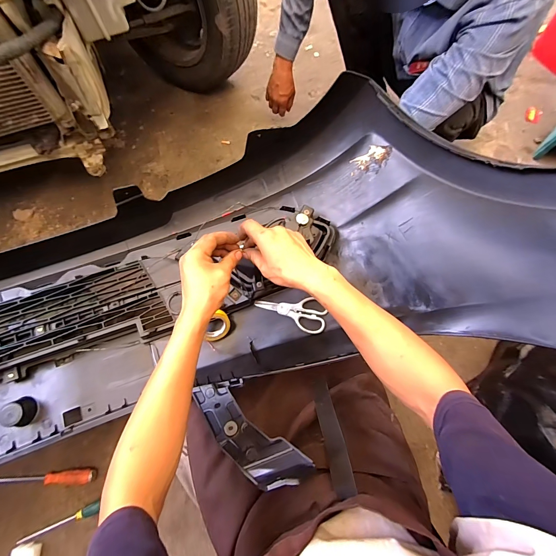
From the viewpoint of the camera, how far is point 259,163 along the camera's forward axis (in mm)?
678

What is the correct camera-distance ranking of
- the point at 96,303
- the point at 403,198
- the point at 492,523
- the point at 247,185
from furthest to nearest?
the point at 247,185
the point at 96,303
the point at 403,198
the point at 492,523

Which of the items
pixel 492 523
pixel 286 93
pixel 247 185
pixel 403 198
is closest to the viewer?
pixel 492 523

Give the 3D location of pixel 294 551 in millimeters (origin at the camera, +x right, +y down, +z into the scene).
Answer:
(14, 234, 260)

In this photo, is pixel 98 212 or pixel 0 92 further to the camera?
pixel 98 212

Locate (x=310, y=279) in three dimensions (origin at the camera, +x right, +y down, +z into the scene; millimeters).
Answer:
(43, 2, 406)

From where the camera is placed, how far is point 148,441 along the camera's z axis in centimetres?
34.2

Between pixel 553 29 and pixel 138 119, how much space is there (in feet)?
6.07

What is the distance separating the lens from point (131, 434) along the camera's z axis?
13.69 inches

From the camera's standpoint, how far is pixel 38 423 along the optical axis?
0.58 meters

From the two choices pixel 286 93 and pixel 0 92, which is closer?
pixel 0 92

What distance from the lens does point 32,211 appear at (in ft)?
3.51

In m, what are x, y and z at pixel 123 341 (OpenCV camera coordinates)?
(-0.324, 0.132, 0.636)

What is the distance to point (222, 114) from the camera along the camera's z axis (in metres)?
1.26

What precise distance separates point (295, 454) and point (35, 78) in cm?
86.4

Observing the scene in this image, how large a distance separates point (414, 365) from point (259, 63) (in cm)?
150.0

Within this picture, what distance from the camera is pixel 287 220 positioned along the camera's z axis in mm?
534

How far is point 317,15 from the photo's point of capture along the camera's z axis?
1.49m

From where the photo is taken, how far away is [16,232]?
1.05 m

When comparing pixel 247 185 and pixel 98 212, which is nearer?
pixel 247 185

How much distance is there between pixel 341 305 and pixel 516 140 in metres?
1.39

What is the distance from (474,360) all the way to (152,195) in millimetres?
1218

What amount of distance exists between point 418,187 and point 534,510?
47.0cm
